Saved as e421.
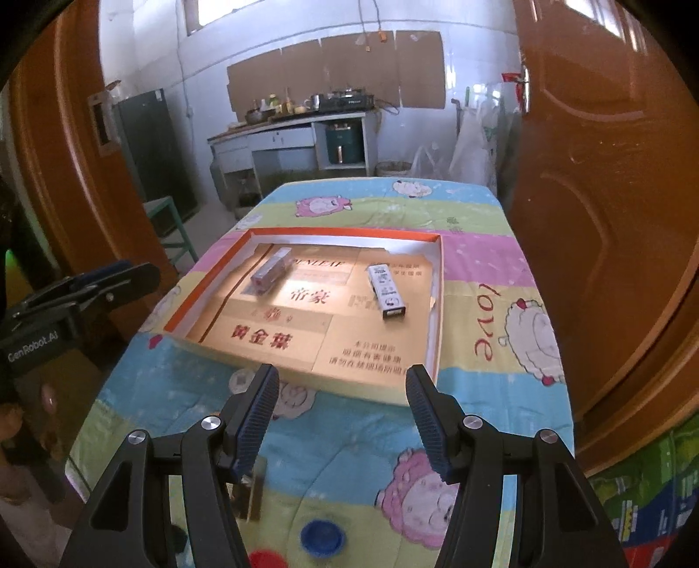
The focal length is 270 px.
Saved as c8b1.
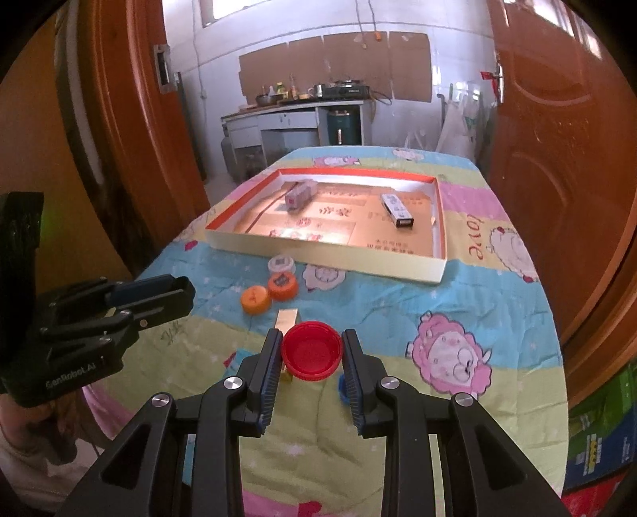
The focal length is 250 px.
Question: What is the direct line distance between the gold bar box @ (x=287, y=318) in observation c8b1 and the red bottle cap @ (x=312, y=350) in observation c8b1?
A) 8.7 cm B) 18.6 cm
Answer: A) 8.7 cm

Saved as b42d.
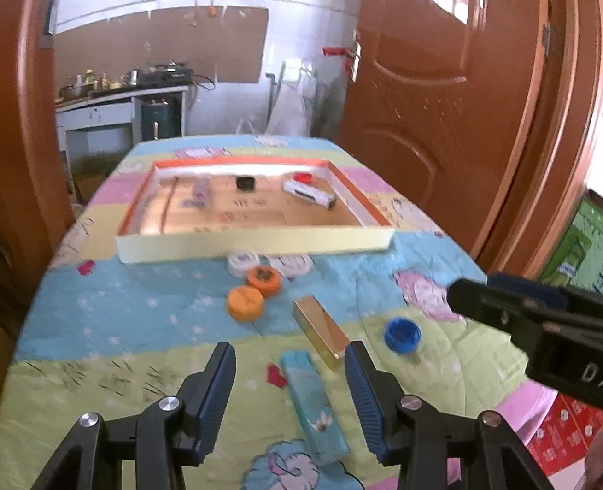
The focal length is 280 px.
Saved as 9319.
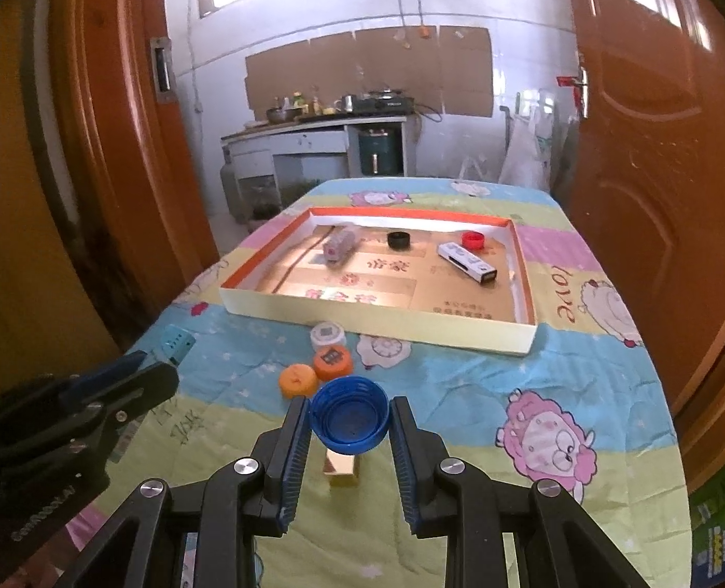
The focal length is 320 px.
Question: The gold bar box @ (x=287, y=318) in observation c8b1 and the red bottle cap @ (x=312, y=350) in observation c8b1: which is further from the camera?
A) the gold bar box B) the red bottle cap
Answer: A) the gold bar box

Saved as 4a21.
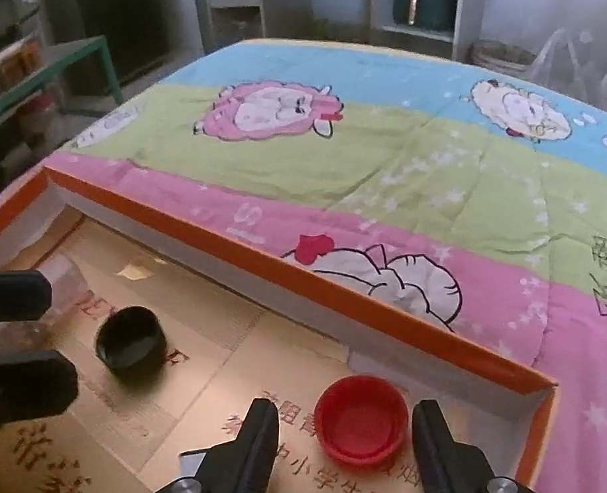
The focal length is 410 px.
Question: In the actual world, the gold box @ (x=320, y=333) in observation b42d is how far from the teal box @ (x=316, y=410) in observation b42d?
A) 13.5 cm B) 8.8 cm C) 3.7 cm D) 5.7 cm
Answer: D) 5.7 cm

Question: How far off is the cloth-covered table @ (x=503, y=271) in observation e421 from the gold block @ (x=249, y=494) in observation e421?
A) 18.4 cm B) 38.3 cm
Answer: B) 38.3 cm

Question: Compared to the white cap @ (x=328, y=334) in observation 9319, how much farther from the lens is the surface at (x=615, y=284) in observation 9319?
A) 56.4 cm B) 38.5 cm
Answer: B) 38.5 cm

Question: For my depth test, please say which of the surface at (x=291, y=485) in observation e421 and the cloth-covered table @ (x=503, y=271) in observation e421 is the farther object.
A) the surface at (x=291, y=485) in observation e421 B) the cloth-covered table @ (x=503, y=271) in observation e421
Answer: B) the cloth-covered table @ (x=503, y=271) in observation e421

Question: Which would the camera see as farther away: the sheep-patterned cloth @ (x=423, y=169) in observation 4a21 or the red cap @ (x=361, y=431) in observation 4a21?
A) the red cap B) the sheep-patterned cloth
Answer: B) the sheep-patterned cloth

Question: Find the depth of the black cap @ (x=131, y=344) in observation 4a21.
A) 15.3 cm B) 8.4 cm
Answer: A) 15.3 cm

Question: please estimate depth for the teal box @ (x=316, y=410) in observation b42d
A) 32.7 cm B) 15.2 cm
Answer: B) 15.2 cm

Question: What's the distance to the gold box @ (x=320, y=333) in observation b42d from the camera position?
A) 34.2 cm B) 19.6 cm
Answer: B) 19.6 cm

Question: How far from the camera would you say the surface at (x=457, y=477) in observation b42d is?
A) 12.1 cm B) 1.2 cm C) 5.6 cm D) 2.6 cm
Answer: A) 12.1 cm

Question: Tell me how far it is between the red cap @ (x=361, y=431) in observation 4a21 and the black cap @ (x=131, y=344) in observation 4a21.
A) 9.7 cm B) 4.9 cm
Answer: A) 9.7 cm

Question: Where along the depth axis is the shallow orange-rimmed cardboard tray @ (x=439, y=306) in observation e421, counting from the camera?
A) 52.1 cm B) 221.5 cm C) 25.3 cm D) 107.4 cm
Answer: C) 25.3 cm

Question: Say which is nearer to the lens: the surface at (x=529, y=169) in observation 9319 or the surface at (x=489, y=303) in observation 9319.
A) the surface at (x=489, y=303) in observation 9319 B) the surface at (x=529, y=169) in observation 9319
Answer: A) the surface at (x=489, y=303) in observation 9319

